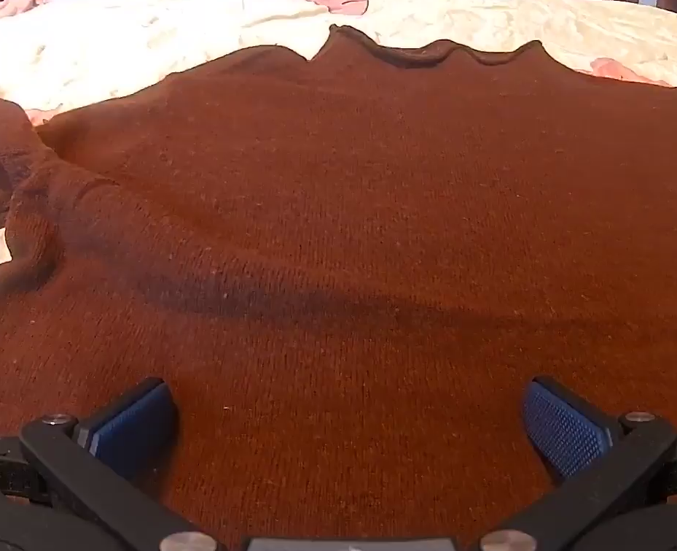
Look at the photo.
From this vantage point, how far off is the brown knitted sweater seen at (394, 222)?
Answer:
23.0 cm
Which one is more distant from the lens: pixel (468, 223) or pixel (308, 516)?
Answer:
pixel (468, 223)
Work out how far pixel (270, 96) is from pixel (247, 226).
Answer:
12.5 cm
